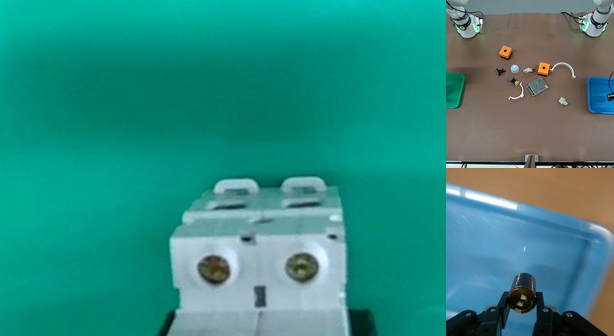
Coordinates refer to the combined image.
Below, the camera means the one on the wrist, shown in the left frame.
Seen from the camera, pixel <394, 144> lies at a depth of 16.1 cm.
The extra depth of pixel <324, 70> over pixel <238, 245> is 3.1 cm.
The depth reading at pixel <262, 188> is 16.7 cm.
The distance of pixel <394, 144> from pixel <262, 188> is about 3.6 cm.
